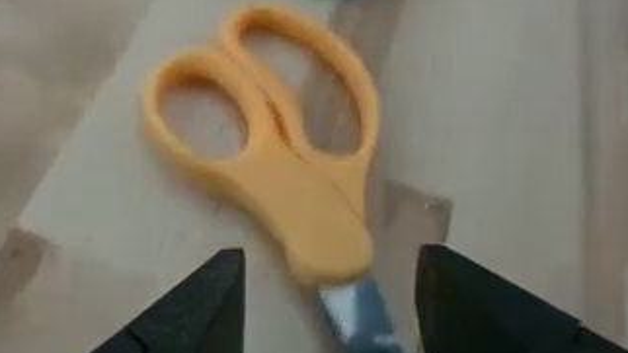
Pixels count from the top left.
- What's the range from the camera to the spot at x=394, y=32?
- 17.8 cm
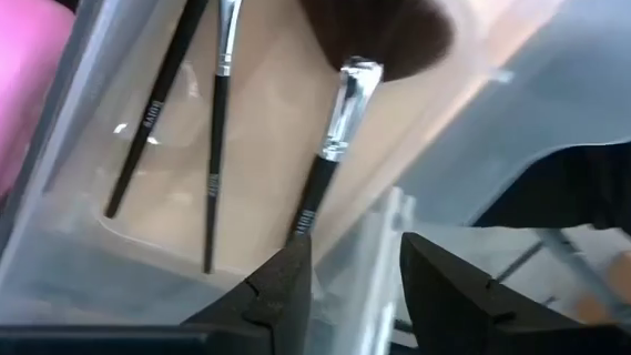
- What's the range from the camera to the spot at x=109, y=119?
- 14.5 cm
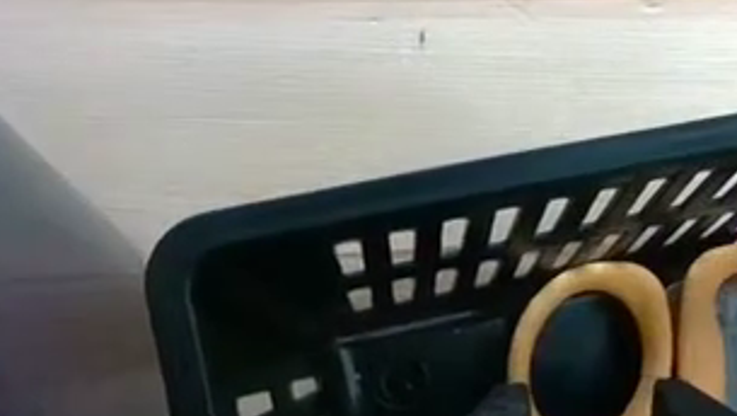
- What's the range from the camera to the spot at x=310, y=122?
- 14.5 cm
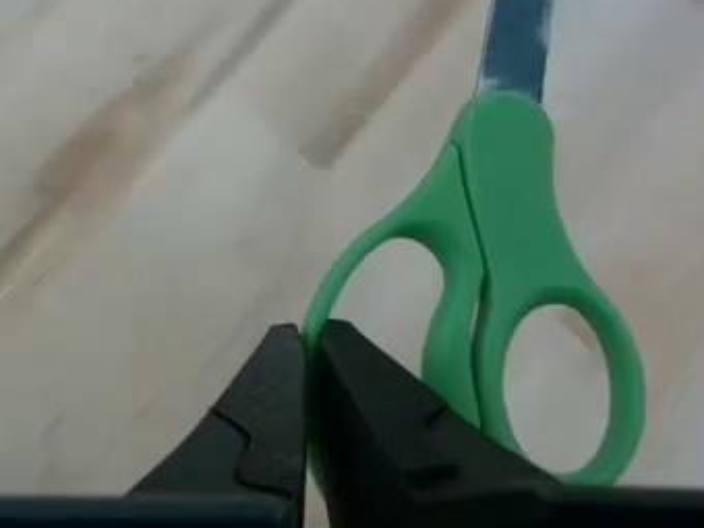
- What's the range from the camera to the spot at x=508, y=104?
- 11.2 cm
